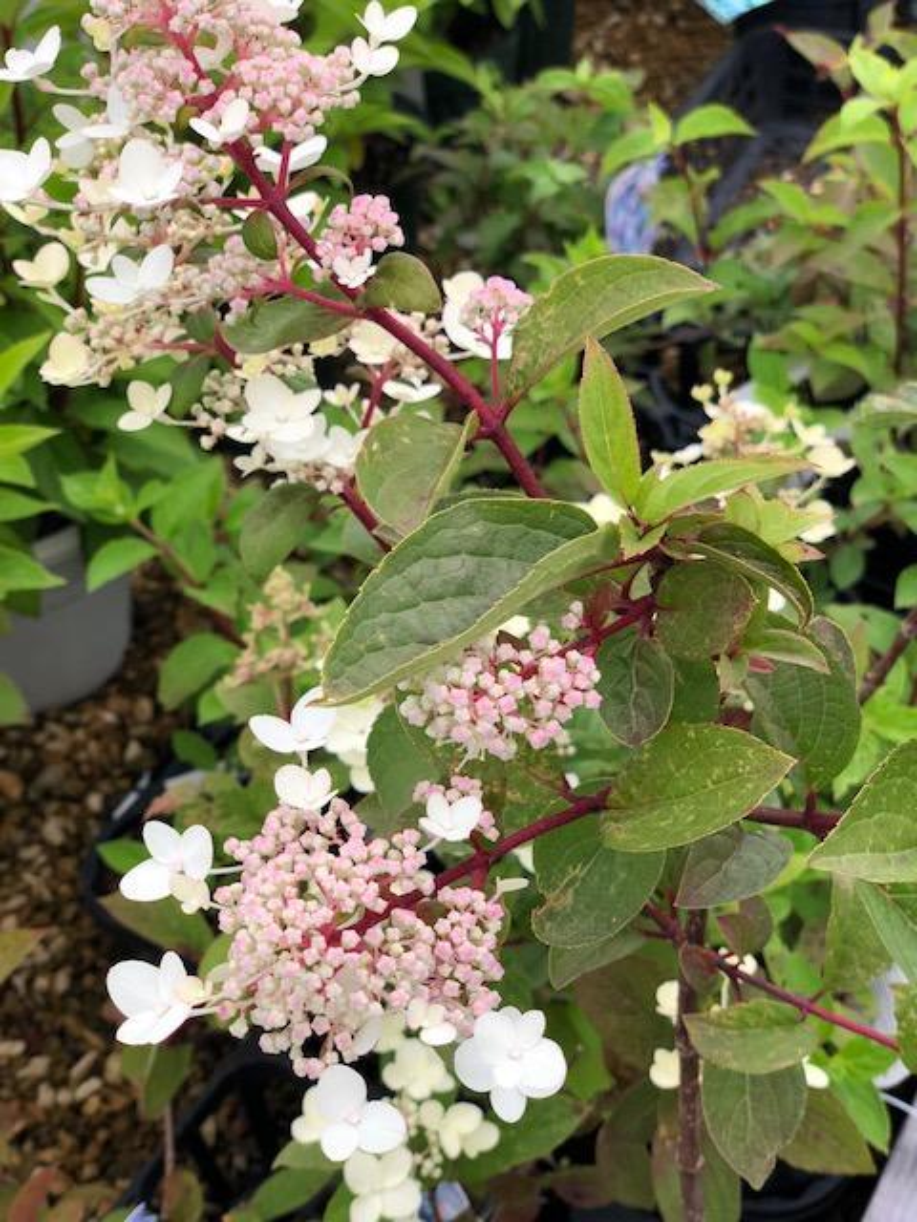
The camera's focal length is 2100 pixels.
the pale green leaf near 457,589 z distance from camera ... 0.558 meters
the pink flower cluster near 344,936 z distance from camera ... 0.550 meters
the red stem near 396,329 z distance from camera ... 0.641 meters
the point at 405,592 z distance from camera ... 0.552 meters
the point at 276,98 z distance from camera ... 0.585 meters
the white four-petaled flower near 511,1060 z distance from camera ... 0.576 meters
